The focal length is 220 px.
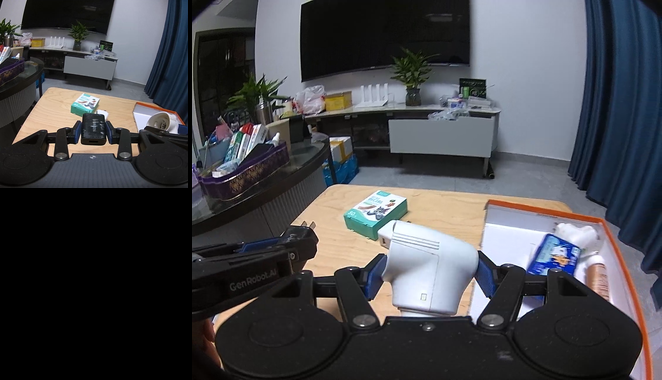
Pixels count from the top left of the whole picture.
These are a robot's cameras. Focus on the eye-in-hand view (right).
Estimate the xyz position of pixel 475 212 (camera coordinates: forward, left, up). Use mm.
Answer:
(420, -90, -13)

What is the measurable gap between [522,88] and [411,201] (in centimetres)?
144.2

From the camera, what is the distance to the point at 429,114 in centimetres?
125.3

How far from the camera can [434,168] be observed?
154.4 cm

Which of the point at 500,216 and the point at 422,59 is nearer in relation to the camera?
the point at 500,216

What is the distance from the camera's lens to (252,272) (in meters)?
0.08

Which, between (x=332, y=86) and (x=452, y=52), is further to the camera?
(x=332, y=86)

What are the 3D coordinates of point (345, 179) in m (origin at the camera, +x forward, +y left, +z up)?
(1.323, 0.536, 0.167)

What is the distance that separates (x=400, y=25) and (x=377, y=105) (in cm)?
65.6

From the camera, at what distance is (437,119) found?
1.18 metres

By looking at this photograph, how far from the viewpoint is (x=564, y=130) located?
1.44m

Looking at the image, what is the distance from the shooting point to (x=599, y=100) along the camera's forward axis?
3.198 ft

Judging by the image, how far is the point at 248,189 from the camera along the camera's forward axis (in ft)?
1.26

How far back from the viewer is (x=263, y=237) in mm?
466

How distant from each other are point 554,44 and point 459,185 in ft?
4.30

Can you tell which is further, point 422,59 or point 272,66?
point 272,66

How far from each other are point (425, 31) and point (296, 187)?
138.3 centimetres
